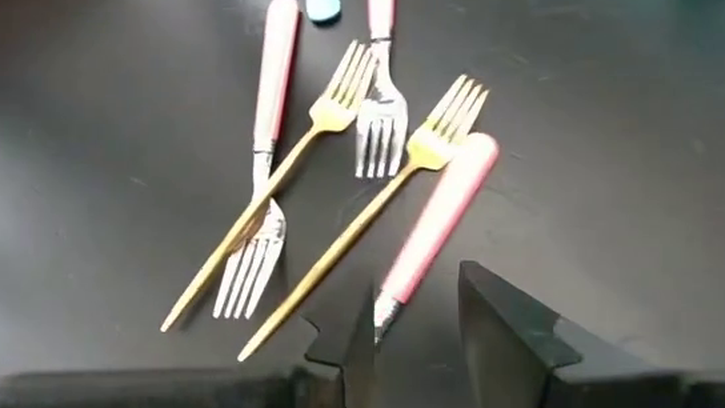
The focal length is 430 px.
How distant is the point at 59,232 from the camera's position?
0.270 meters

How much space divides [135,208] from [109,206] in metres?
0.018

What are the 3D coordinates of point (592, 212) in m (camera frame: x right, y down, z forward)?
(0.118, 0.004, 0.216)

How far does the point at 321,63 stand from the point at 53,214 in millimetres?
190

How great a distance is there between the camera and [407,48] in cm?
25.8

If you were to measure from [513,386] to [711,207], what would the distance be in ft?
0.651

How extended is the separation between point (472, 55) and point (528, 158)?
69 mm

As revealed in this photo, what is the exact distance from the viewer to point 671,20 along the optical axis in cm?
23.5

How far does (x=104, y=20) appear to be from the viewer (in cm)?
30.7

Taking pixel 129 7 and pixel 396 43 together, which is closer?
pixel 396 43

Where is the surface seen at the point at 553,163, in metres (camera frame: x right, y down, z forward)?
(0.101, -0.022, 0.226)

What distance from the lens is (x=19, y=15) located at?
12.80 inches

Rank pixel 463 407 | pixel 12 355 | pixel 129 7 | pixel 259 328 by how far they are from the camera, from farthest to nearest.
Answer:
pixel 129 7, pixel 12 355, pixel 259 328, pixel 463 407

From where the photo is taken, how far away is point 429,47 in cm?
25.5

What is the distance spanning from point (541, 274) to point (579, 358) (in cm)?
15.8

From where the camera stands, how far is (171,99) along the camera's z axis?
278 millimetres

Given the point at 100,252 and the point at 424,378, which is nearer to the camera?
the point at 424,378

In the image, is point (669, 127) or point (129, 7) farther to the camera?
point (129, 7)

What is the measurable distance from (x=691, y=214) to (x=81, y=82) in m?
0.371

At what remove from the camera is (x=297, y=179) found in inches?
9.76

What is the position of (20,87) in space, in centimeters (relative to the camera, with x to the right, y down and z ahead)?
(-23.4, -8.0, 30.7)

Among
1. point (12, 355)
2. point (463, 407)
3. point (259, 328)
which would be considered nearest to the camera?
point (463, 407)

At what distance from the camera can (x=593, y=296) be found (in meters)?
0.206
